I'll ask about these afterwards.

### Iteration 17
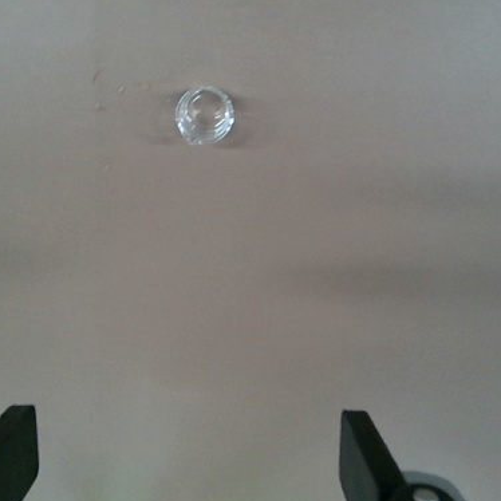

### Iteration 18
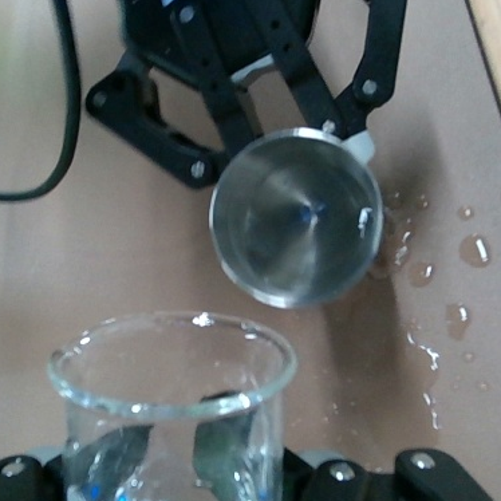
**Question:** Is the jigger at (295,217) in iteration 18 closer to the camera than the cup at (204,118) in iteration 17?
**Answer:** Yes.

